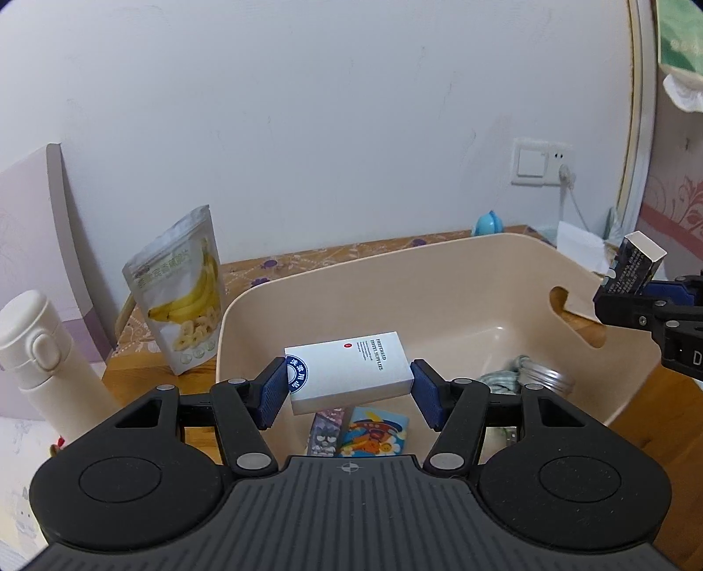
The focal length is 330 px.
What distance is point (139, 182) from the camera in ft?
1.374

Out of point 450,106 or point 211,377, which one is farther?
point 450,106

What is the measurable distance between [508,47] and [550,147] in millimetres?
214

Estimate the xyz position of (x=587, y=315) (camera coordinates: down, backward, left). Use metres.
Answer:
(0.036, -0.348, -0.311)

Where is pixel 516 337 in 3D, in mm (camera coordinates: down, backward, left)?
(55, -329, -185)

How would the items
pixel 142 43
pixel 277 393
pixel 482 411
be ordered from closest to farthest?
pixel 482 411 < pixel 277 393 < pixel 142 43

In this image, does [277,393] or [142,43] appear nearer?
[277,393]

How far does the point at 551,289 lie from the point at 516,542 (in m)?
0.302

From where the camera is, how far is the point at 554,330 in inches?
11.13

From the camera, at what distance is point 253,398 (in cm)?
10.3

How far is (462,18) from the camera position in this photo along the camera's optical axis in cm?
36.5

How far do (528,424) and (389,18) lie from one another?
1.703 ft

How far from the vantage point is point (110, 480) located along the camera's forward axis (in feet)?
0.144

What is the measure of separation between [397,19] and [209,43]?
274 millimetres

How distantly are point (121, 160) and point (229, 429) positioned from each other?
51.3cm

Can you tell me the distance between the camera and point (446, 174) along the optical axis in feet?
1.691

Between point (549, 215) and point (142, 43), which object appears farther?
point (549, 215)

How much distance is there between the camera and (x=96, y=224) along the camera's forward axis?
43.2 cm

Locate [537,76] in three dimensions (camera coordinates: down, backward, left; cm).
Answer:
(-38.5, -43.1, -34.0)

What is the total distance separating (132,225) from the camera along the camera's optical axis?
17.80 inches

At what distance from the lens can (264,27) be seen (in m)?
0.339

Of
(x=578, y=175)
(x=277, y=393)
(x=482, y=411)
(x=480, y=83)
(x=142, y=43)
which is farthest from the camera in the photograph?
(x=578, y=175)

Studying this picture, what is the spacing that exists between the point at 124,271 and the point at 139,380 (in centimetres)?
15.9
